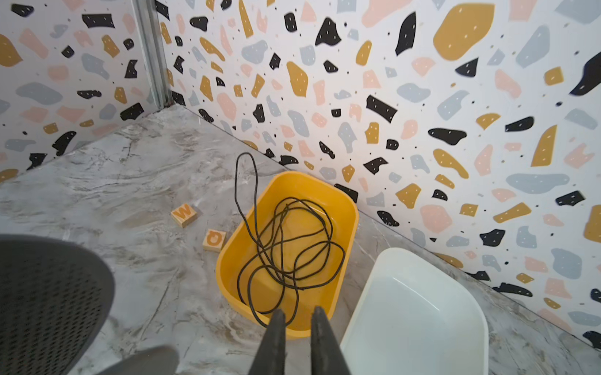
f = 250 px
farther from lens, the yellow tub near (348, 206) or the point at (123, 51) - the point at (123, 51)
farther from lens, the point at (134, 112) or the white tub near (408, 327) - the point at (134, 112)
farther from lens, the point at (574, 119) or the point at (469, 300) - the point at (469, 300)
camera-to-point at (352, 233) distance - 15 inches
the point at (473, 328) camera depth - 14 inches
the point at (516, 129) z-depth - 13 inches
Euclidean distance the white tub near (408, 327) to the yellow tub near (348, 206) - 8 inches
